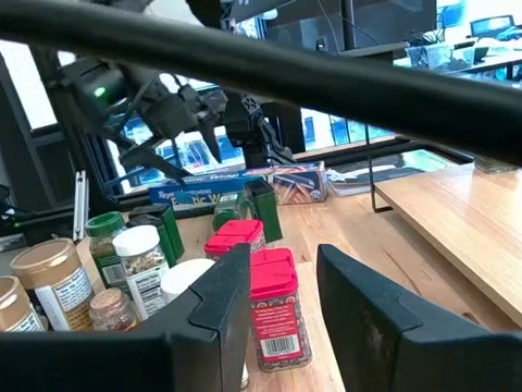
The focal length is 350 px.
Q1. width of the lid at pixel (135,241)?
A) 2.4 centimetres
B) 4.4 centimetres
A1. B) 4.4 centimetres

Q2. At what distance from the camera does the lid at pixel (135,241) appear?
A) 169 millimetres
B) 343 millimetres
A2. B) 343 millimetres

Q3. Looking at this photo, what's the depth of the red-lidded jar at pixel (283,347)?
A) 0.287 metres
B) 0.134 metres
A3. A) 0.287 metres

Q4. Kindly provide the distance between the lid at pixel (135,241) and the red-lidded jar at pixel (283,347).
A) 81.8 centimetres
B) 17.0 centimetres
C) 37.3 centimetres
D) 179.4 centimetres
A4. B) 17.0 centimetres

